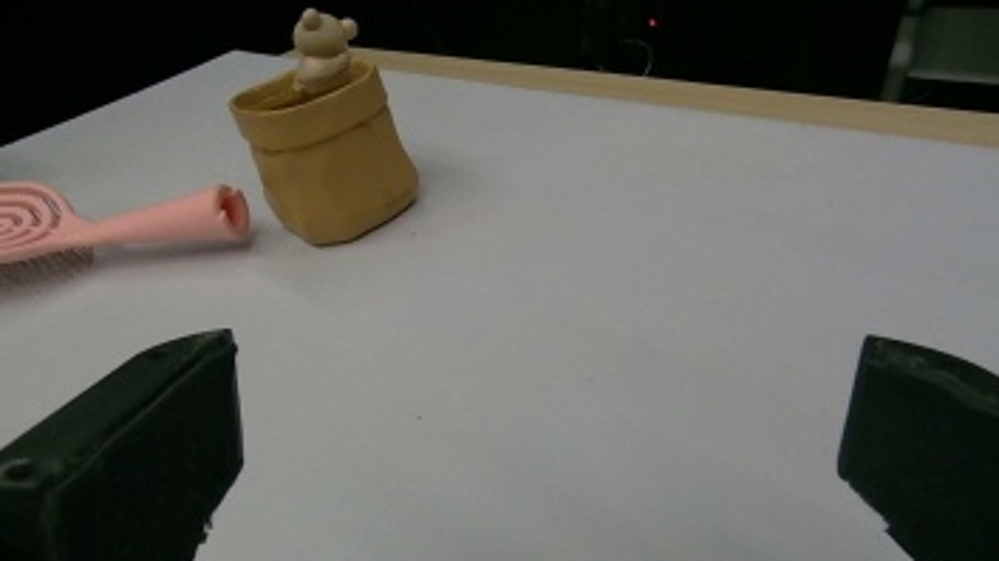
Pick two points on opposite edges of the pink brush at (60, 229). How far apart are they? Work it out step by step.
Physical size ≈ 5.0 cm
Edge pixels: (55, 191), (67, 275)
Size in pixels = √((67 - 55)² + (275 - 191)²) = 85 px
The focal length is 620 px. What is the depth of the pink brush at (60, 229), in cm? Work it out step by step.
Depth = focal length × physical size / size in pixels = 620 × 5.0 / 85 = 36.5 cm
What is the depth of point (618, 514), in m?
0.19
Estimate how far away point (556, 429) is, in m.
0.21
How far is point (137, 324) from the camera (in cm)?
30.6
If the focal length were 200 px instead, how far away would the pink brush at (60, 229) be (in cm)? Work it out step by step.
Depth = focal length × physical size / size in pixels = 200 × 5.0 / 85 = 11.8 cm
